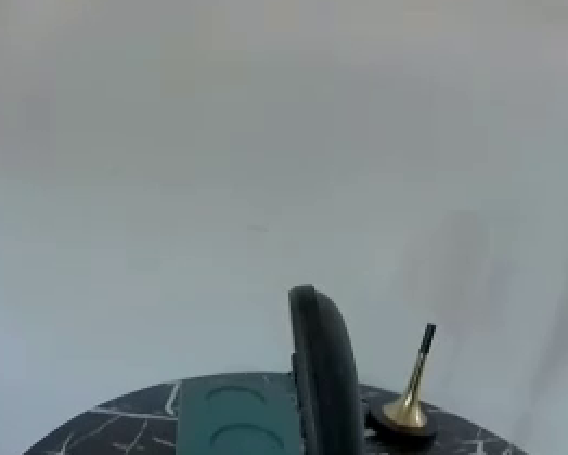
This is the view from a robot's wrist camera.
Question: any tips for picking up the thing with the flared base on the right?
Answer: grip its upright stem gently

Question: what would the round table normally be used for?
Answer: it's normally used for setting things down on.

Question: which is deeper the surface at <536, 449> or the point at pixel <224, 430>
Answer: The surface at <536, 449>

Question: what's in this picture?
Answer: a dark round table with white marble-like veins against a pale wall, holding a flat green item with circular shapes, a dark curved object standing upright, and a gold and black piece with a thin stem.

